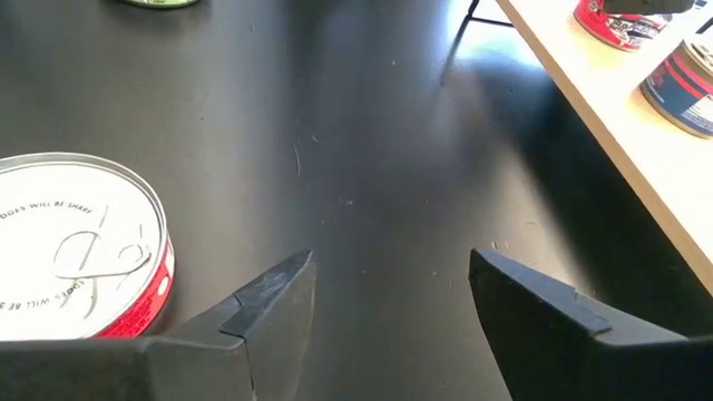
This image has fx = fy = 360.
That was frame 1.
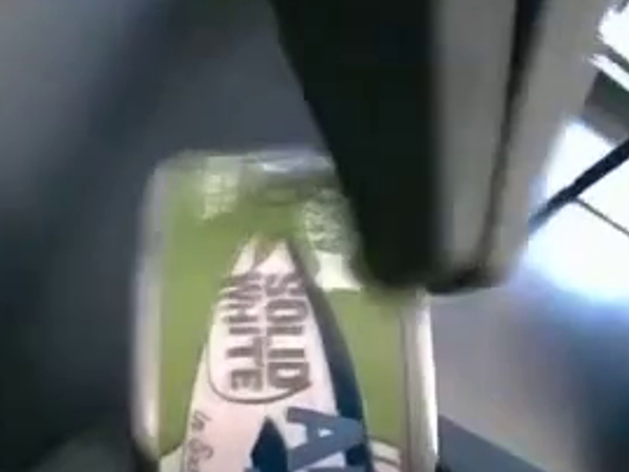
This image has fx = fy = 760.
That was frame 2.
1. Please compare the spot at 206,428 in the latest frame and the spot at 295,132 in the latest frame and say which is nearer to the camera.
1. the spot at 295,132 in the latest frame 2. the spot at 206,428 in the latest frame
2
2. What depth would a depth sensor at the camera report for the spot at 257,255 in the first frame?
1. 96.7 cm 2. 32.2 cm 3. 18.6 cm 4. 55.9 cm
3
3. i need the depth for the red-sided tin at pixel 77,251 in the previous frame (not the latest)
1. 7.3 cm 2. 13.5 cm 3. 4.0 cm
2
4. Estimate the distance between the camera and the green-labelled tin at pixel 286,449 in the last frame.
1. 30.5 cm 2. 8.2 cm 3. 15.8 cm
2
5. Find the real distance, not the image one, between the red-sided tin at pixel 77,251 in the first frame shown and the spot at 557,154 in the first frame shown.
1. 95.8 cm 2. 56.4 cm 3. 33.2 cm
3
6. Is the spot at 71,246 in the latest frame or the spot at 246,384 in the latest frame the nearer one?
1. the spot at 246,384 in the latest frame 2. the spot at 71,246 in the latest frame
1
